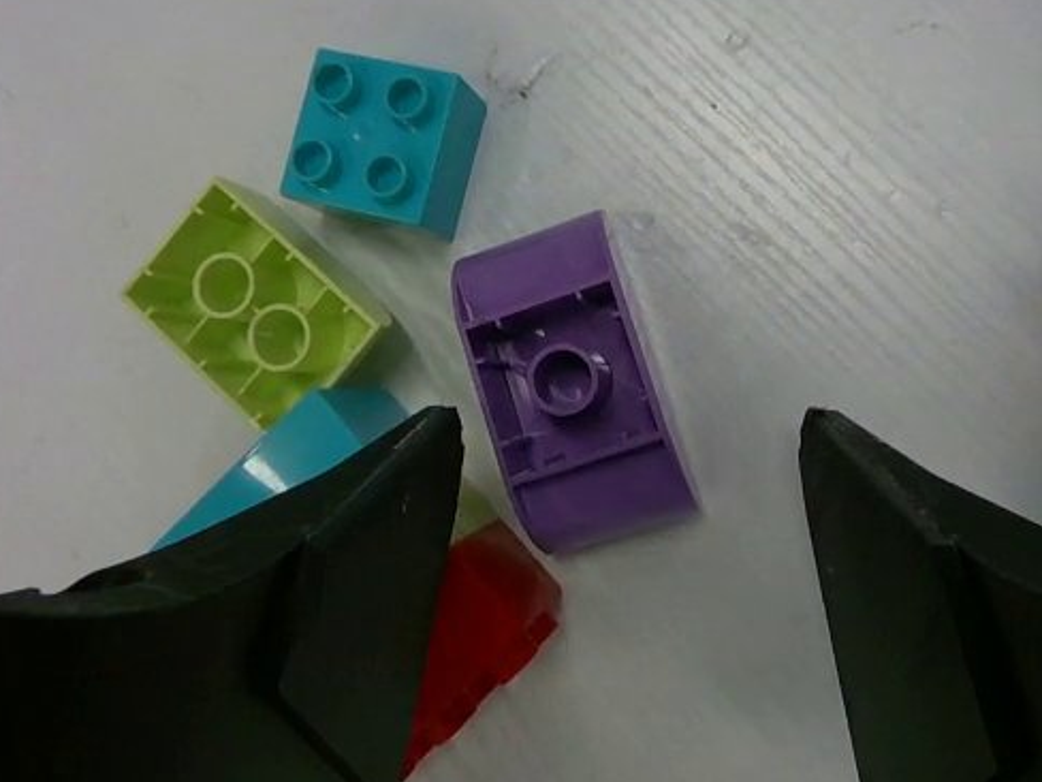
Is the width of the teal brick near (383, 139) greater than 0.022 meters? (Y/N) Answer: Y
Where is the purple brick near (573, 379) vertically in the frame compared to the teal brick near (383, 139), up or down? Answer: Down
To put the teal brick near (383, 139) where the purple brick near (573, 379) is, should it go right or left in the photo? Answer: Right
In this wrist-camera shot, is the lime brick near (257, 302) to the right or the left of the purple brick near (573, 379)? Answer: Left
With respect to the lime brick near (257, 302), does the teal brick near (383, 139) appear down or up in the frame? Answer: Up
